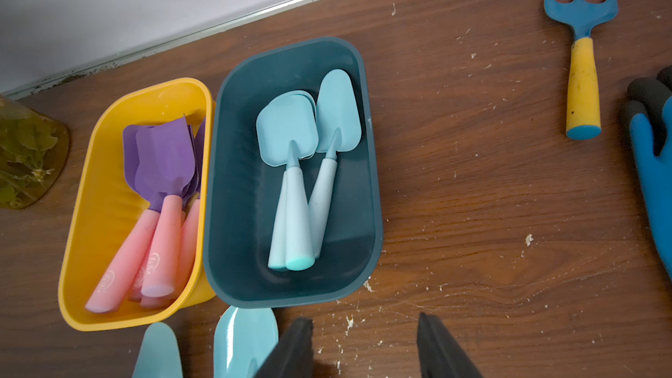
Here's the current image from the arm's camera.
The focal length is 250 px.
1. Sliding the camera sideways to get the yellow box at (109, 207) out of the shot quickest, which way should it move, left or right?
right
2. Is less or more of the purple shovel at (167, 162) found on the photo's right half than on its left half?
less
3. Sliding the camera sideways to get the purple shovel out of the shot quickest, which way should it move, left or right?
right
